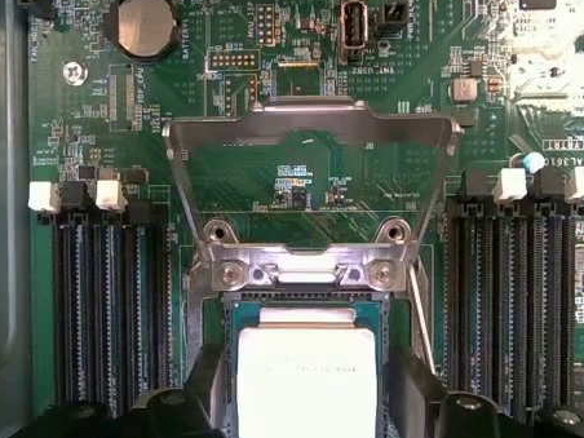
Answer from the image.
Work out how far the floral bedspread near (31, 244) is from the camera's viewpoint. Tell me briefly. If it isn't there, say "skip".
skip
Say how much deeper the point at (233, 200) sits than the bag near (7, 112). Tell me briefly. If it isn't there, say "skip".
skip
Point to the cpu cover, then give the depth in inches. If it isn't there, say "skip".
(312, 120), 4.0 inches
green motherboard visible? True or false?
True
